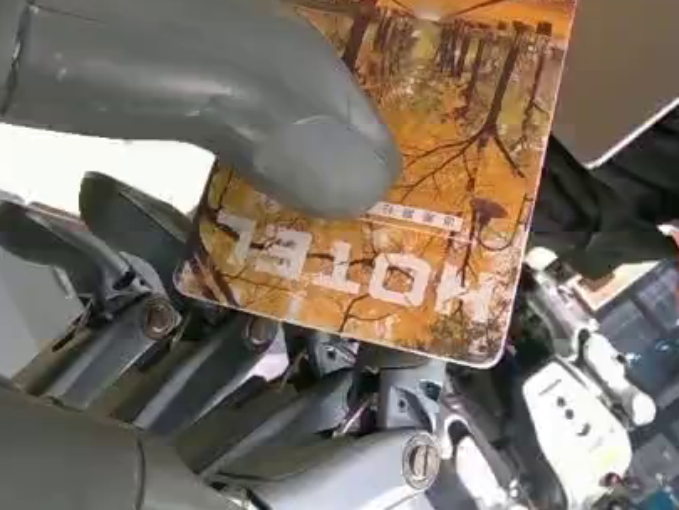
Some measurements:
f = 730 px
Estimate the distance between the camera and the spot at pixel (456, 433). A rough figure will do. Approximately 1979 mm.
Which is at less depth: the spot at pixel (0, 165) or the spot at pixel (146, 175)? The spot at pixel (0, 165).
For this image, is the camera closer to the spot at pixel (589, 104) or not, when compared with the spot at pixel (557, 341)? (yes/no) Yes.
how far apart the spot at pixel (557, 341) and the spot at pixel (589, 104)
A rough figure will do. Approximately 1931 mm.
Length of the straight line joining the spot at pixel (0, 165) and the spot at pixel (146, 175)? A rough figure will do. Approximately 129 mm.
